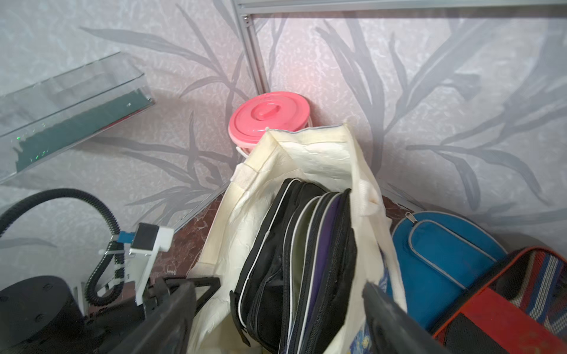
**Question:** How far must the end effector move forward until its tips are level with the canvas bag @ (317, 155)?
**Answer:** 22.9 centimeters

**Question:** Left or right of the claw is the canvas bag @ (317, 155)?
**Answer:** right

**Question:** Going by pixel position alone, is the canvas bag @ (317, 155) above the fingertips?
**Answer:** yes

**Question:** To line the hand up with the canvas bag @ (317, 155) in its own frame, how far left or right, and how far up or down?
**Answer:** 6.0 centimeters to the right; 2.1 centimeters down

